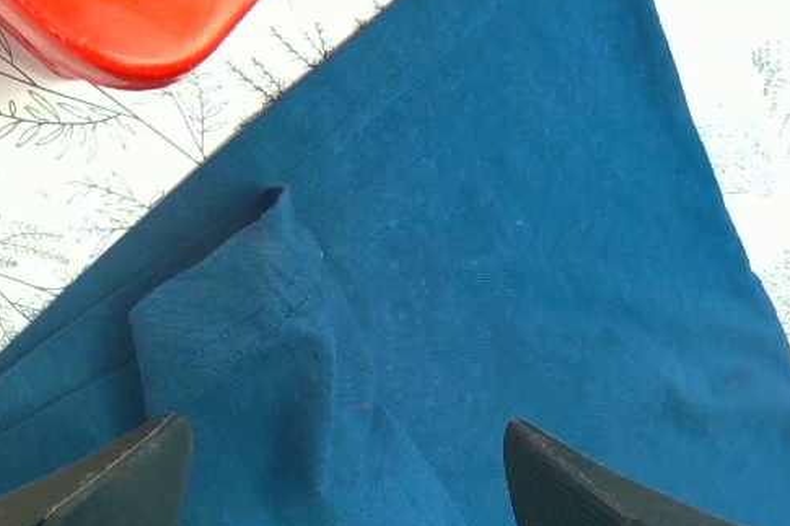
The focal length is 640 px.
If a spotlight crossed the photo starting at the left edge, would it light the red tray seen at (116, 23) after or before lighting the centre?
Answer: Before
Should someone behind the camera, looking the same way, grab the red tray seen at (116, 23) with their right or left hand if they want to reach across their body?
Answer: Right
